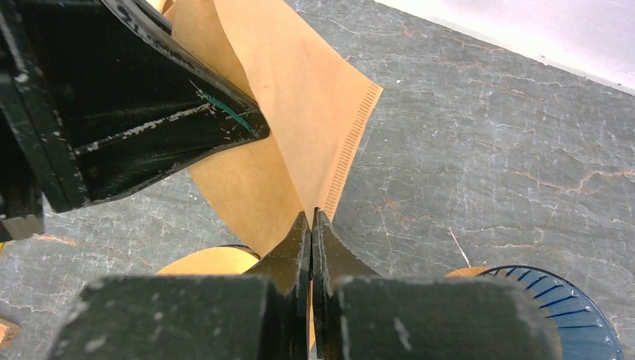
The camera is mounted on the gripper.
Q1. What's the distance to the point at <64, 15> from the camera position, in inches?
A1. 3.2

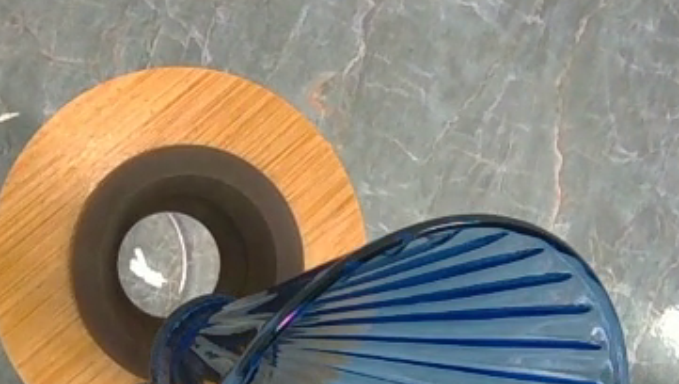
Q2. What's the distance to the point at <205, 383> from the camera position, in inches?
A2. 5.1

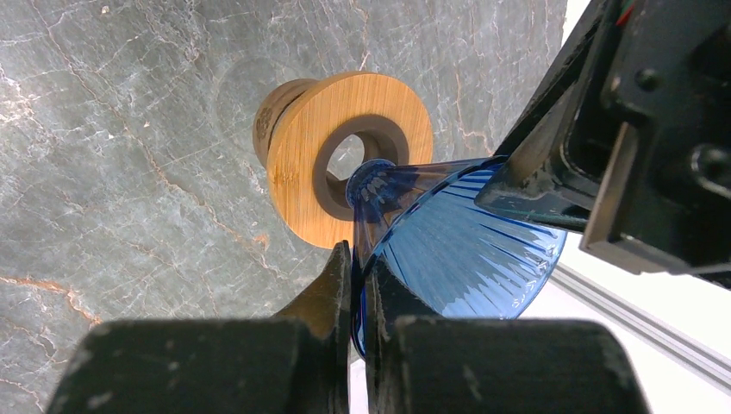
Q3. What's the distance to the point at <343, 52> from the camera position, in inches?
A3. 12.7

